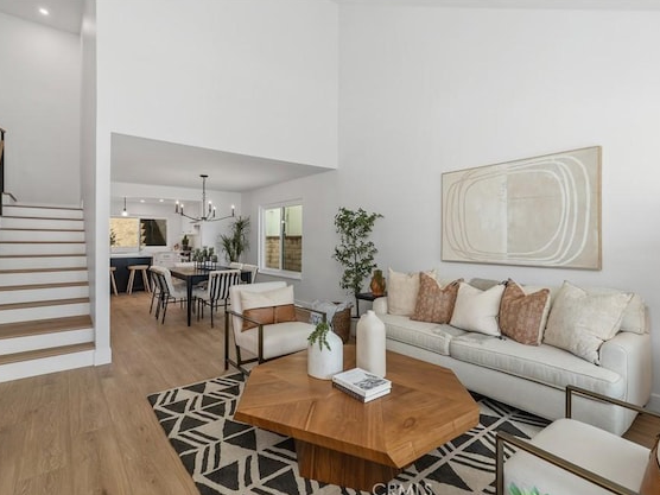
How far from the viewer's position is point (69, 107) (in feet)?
23.0

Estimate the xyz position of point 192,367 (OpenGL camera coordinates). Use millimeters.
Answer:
(-1351, -1188, -3562)

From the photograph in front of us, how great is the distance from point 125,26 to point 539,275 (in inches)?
193

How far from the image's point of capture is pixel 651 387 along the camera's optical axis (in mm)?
2612

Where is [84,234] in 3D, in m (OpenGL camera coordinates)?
(-3.63, 0.19, -5.42)

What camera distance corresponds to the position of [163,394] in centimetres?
295

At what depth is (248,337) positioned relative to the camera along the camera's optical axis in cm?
323

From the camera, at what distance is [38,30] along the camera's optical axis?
6666 millimetres

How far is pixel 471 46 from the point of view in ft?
12.4

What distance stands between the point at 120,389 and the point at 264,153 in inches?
123

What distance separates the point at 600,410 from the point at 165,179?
707 centimetres

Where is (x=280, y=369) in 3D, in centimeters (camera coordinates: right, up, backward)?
(-32, -81, -235)

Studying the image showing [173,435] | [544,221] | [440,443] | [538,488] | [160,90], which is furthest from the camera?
[160,90]

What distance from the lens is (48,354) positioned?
11.5ft

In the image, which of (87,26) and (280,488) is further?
(87,26)

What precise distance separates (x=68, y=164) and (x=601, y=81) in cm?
842

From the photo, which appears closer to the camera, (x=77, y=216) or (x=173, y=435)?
(x=173, y=435)

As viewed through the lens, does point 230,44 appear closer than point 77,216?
Yes

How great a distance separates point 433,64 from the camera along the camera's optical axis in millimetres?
4127

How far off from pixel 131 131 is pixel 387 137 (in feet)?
9.92

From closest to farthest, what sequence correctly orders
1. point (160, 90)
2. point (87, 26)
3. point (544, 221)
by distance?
point (544, 221) < point (160, 90) < point (87, 26)

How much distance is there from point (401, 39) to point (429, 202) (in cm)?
216

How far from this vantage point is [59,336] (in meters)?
3.73
